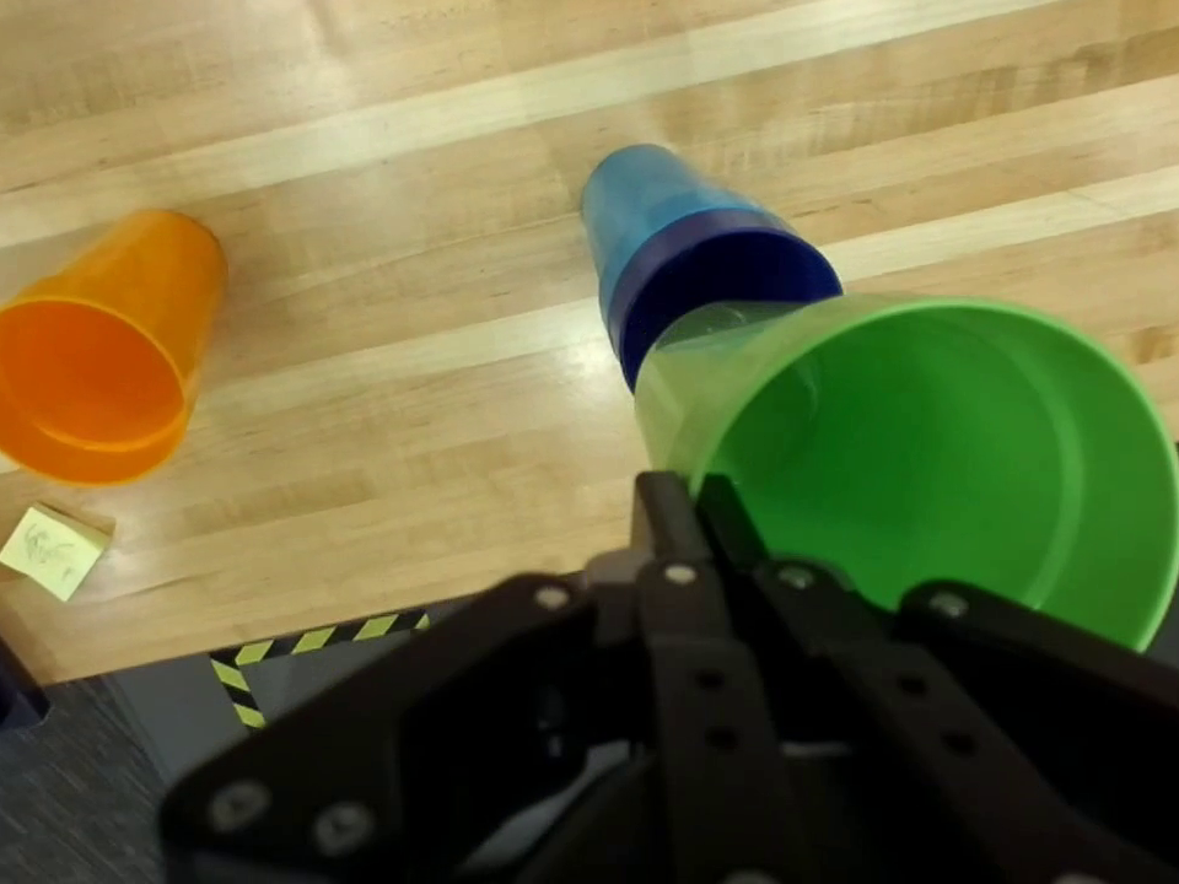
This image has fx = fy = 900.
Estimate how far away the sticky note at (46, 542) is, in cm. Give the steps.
Actual span ≈ 5.1 cm
Endpoints: (18, 525), (91, 570)
Span in pixels = sqrt((91 - 18)^2 + (570 - 525)^2) = 86 px
Distance = focal length * actual span / span in pixels = 900 * 5.1 / 86 = 53.4 cm
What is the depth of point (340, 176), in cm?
47.8
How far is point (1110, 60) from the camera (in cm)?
48.3
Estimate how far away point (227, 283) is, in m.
0.503
